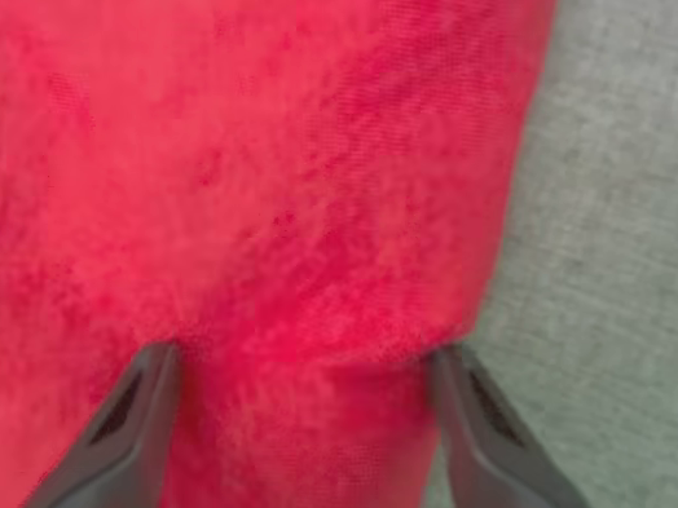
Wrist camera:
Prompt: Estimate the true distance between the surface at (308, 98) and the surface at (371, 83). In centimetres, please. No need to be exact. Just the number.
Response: 1

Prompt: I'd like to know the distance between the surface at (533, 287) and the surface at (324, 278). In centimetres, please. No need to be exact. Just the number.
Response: 4

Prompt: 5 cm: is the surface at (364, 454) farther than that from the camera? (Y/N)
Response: Y

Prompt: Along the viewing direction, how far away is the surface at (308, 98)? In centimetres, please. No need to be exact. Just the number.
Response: 10

